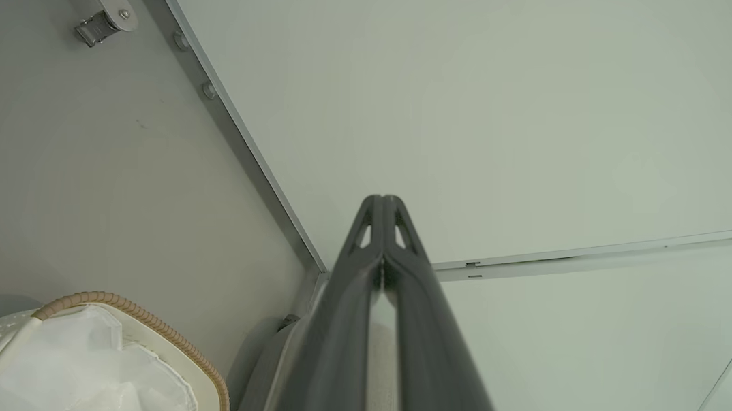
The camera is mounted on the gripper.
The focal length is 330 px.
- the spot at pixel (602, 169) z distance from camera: 65cm.
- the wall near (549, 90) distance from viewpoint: 59cm.
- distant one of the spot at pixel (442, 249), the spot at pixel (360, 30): The spot at pixel (442, 249).
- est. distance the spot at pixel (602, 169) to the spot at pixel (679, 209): 20cm.
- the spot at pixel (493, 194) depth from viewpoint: 74cm.
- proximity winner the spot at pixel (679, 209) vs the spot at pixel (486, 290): The spot at pixel (679, 209).
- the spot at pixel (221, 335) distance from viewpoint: 59cm.
